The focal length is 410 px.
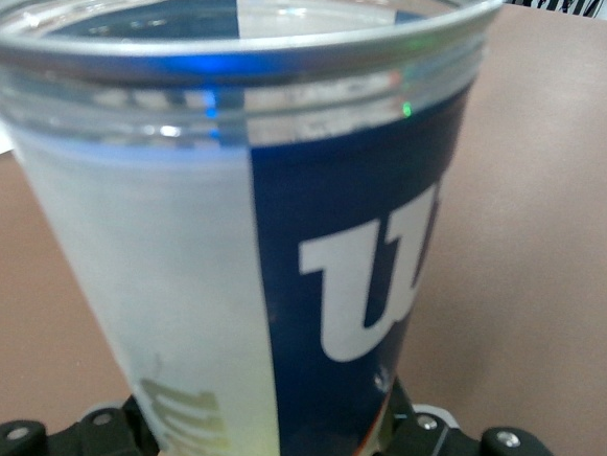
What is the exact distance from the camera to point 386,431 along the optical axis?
130 millimetres

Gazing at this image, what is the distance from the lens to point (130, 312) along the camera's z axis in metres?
0.09

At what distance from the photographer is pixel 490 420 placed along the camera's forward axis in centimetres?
21.9

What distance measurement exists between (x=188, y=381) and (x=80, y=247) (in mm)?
41

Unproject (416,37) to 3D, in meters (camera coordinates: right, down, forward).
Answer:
(0.037, -0.063, 0.135)

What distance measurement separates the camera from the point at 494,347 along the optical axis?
0.25 meters

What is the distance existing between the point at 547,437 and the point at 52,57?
10.57 inches

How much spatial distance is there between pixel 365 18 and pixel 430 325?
0.19 m

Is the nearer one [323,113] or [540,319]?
[323,113]

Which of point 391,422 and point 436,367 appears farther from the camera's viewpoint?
point 436,367

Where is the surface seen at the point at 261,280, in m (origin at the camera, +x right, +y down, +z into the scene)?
(-0.009, 0.011, 0.086)

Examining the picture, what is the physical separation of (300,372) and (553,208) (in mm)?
354

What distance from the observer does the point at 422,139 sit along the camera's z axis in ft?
0.61

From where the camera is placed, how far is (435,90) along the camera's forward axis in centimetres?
22.3

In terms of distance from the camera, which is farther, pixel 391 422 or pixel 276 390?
pixel 391 422

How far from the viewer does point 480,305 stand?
279 mm

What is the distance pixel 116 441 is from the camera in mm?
98

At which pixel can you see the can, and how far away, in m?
(248, 246), 0.083 m
